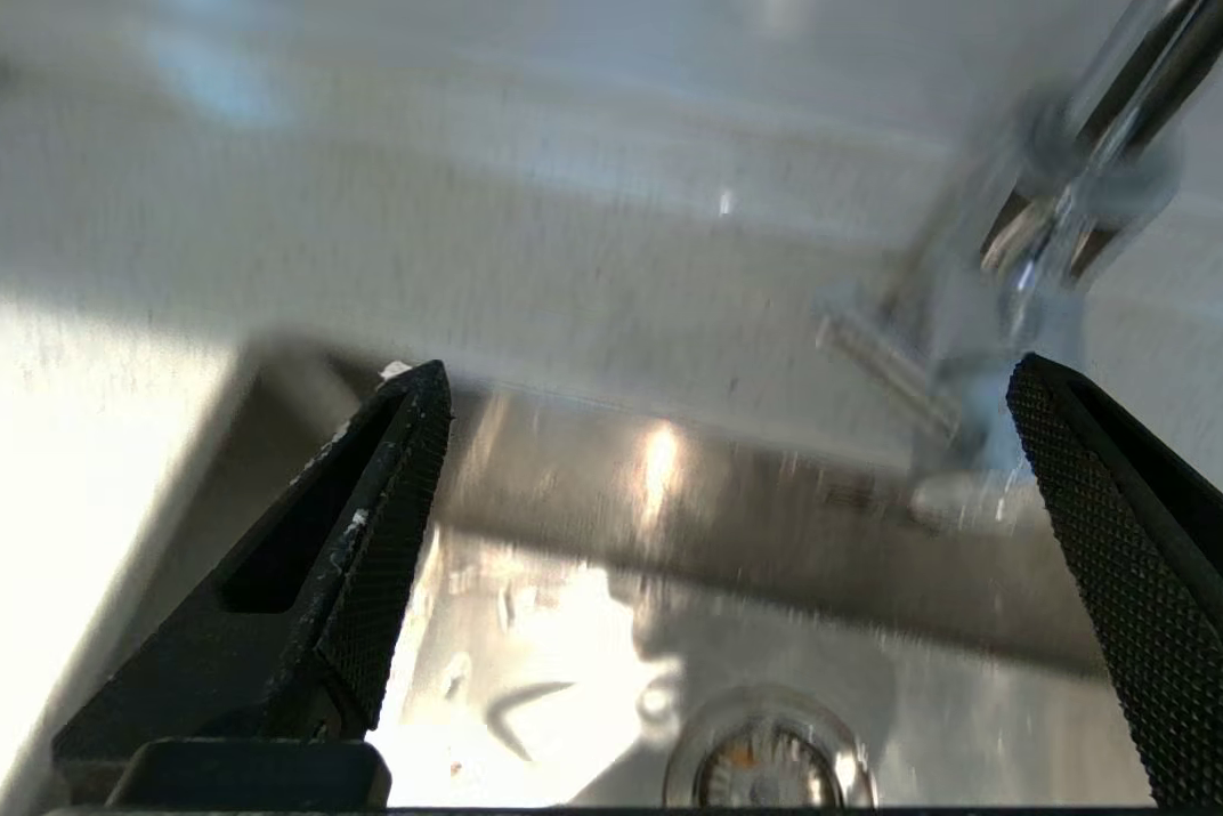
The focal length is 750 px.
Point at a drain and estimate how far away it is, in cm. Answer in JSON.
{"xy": [768, 754], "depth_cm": 44.8}
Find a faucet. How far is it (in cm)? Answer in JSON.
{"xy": [1067, 186], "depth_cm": 20.0}
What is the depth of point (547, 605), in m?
0.473
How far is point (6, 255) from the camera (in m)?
0.310
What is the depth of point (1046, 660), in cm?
46.4
